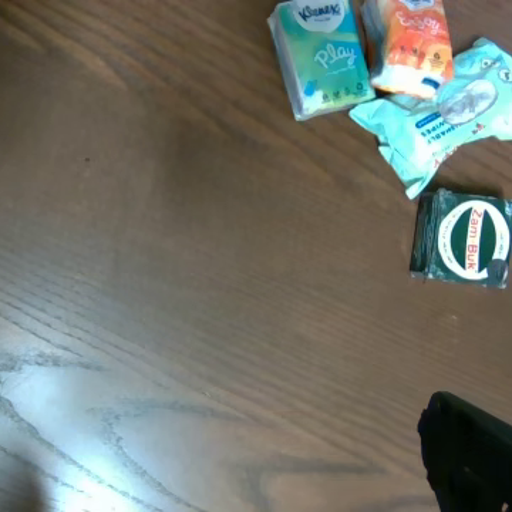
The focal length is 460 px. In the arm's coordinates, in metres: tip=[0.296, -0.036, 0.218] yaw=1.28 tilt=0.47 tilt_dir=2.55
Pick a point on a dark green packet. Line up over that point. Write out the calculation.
Dark green packet: at (464, 225)
Going straight down, the gripper lands at: (144, 301)
Offset right in the picture ≈ 0.221 m
Offset up in the picture ≈ 0.055 m
Picture right, in the arm's axes = (cos(yaw), sin(yaw)) = (cos(1.28), sin(1.28)) = (0.287, 0.958)
Picture up, in the arm's axes = (-sin(yaw), cos(yaw)) = (-0.958, 0.287)
Move = offset right × picture right + offset up × picture up = 0.221 × (0.287, 0.958) + 0.055 × (-0.958, 0.287) = (0.011, 0.228) m
New position = tip + move = (0.296, -0.036) + (0.011, 0.228) = (0.307, 0.192) m
Length of the move = √(0.011² + 0.228²) = 0.228 m
Lined up to begin with (within 0.02 m)? 0.228 ≥ 0.02, so no
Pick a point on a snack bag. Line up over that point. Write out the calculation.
Snack bag: at (407, 29)
Going straight down, the gripper lands at: (144, 301)
Offset right in the picture ≈ 0.161 m
Offset up in the picture ≈ 0.176 m
Picture right, in the arm's axes = (cos(yaw), sin(yaw)) = (cos(1.28), sin(1.28)) = (0.287, 0.958)
Picture up, in the arm's axes = (-sin(yaw), cos(yaw)) = (-0.958, 0.287)
Move = offset right × picture right + offset up × picture up = 0.161 × (0.287, 0.958) + 0.176 × (-0.958, 0.287) = (-0.122, 0.205) m
New position = tip + move = (0.296, -0.036) + (-0.122, 0.205) = (0.174, 0.169) m
Length of the move = √((-0.122)² + 0.205²) = 0.239 m
Lined up to begin with (within 0.02 m)? 0.239 ≥ 0.02, so no
